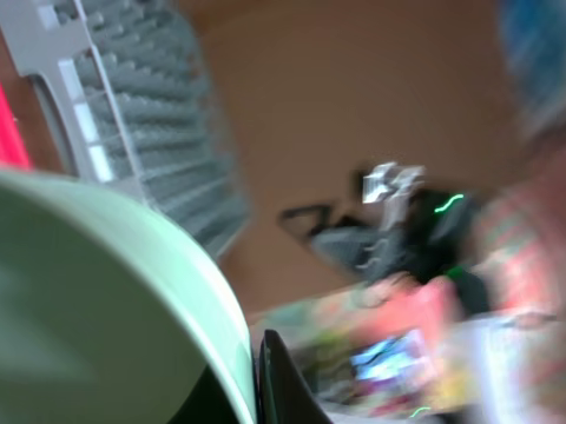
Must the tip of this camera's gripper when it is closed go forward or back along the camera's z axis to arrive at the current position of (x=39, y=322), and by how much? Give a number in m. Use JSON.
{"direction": "forward", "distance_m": 0.021}

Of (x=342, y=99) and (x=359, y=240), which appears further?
(x=342, y=99)

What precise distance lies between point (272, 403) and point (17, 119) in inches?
18.35

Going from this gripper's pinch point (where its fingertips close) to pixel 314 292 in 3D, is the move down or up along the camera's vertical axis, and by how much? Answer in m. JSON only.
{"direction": "down", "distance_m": 0.181}

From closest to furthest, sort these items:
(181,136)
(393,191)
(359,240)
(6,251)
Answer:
(6,251), (359,240), (393,191), (181,136)

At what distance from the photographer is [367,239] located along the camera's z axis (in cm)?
40.2

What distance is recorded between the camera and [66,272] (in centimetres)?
11.0

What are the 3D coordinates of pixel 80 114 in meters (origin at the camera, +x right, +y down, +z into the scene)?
(-0.237, -0.114, 0.430)

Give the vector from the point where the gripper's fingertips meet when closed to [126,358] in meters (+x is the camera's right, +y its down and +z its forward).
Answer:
(-0.041, 0.012, 0.022)

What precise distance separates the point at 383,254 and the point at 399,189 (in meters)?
0.089

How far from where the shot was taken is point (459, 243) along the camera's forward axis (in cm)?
47.1

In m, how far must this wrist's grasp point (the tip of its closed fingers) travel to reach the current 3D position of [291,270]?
0.937

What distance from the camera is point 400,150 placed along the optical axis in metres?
0.954

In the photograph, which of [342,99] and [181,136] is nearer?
[181,136]

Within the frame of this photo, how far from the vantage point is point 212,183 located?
2.541 ft

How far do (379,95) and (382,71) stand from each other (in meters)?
0.057

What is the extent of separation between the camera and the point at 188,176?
0.657 m

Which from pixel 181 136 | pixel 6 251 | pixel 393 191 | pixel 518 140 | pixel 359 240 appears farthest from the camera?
pixel 518 140

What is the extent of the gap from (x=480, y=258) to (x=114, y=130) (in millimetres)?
467

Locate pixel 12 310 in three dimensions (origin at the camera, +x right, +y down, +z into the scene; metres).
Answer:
(-0.085, 0.031, 0.113)

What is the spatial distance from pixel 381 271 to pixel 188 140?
17.15 inches

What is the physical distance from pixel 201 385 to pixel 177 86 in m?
0.698

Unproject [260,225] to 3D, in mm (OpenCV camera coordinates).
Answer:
(-62, 36, 1004)

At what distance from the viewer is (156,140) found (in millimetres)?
564

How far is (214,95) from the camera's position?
920mm

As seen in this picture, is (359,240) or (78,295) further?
(359,240)

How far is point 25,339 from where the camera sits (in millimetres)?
115
